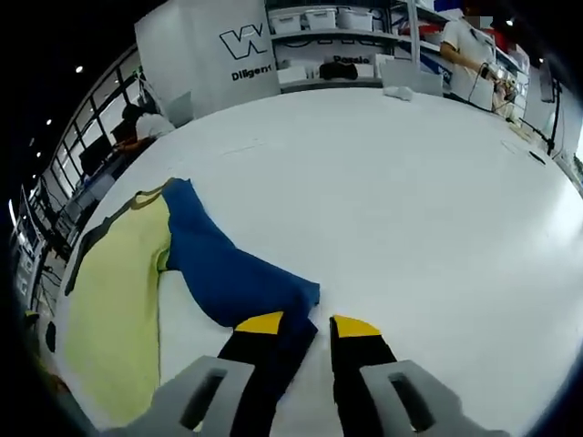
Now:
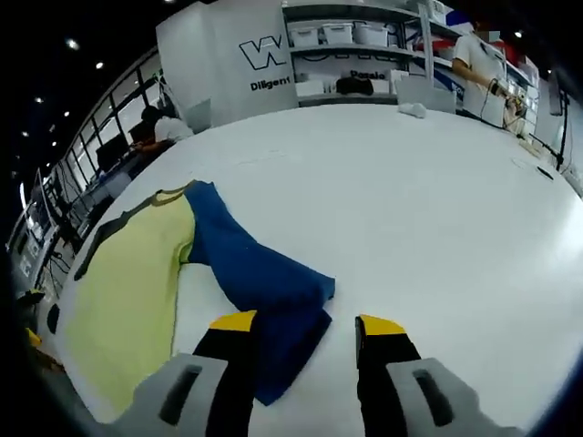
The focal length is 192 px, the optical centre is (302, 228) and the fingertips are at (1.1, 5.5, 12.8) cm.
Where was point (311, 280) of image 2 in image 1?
[291, 285]
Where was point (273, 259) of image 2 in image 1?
[251, 264]
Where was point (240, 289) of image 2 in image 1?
[219, 298]
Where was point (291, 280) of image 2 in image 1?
[270, 286]
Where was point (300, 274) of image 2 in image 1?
[278, 279]
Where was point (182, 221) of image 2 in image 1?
[159, 224]
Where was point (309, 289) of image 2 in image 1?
[289, 294]
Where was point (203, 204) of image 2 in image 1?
[180, 203]
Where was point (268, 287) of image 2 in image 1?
[247, 295]
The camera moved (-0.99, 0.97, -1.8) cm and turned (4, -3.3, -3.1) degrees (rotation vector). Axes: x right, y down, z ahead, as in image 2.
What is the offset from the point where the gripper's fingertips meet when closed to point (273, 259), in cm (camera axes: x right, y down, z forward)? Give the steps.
In image 1: (251, 264)
Lens distortion: small
Corrected for the turn = (251, 264) rotated by (-4, 3.3, 3.1) degrees = (260, 275)
Shift in y = 275 - 259 = 16 px
Pixels from centre = 275 - 228 = 47 px
Depth = (focal length × move down - pixels from centre × move ahead) / shift = (192 × 0.97 - 47 × (-1.8)) / 16 = (186.24 - (-84.6)) / 16 = 270.84 / 16 = 16.9 cm
Right of the camera = (x - centre x) × depth / focal length = (273 - 302) × 16.9 / 192 = -2.6 cm
Down from the camera = (y - centre y) × depth / focal length = (259 - 228) × 16.9 / 192 = 2.7 cm
From the fingertips = (right, down, depth) - fingertips = (-2.6, 2.7, 16.9) - (1.1, 5.5, 12.8) = (-3.7, -2.8, 4.1) cm
Would closing now pinch that exact spot? no
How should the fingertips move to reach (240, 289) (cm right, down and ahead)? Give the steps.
In image 1: (219, 298)
Lens distortion: too large to triangulate
Depth by eye ≈ 14.4 cm
Right of the camera ≈ -4.9 cm
Down from the camera ≈ 4.9 cm
From the fingertips = (right, down, depth) - fingertips = (-4.9, 4.9, 14.4) - (1.1, 5.5, 12.8) = (-6.0, -0.6, 1.6) cm
Would closing now pinch that exact spot? no
